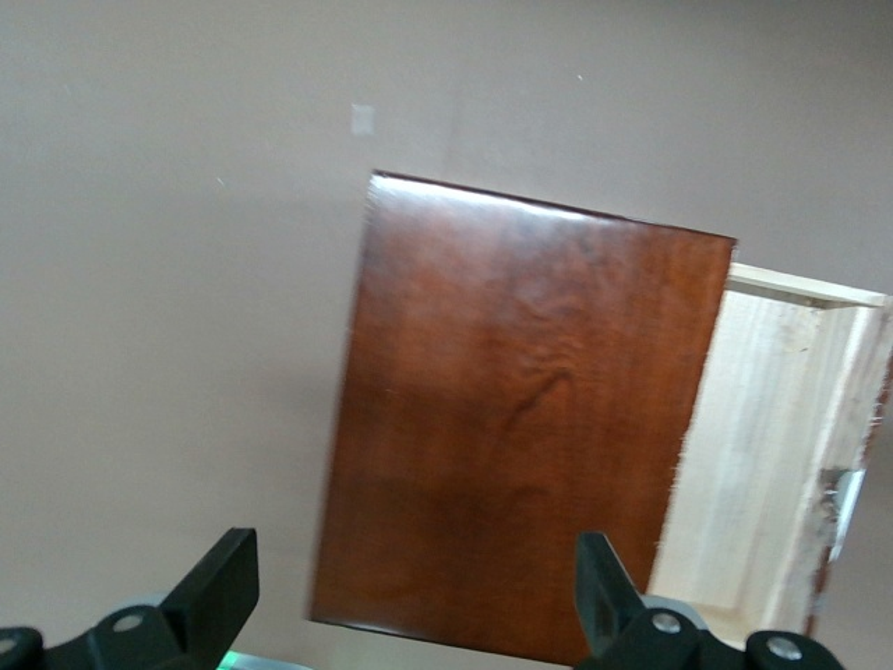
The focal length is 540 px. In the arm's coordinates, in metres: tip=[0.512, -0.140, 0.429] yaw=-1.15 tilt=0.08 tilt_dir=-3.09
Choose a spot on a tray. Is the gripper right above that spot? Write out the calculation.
Tray: pixel (761, 448)
Going straight down, the gripper lands at: (446, 376)
Offset right in the image ≈ 0.280 m
Offset up in the image ≈ -0.091 m
Image right, in the arm's axes = (cos(yaw), sin(yaw)) = (cos(-1.15), sin(-1.15)) = (0.408, -0.913)
Image up, in the arm's axes = (-sin(yaw), cos(yaw)) = (0.913, 0.408)
Move = offset right * image right + offset up * image up = 0.280 * (0.408, -0.913) + (-0.091) * (0.913, 0.408) = (0.031, -0.293) m
New position = tip + move = (0.512, -0.140) + (0.031, -0.293) = (0.543, -0.433) m
Length of the move = sqrt(0.031^2 + (-0.293)^2) = 0.295 m
Lined up (within 0.02 m)? 0.295 >= 0.02, so no
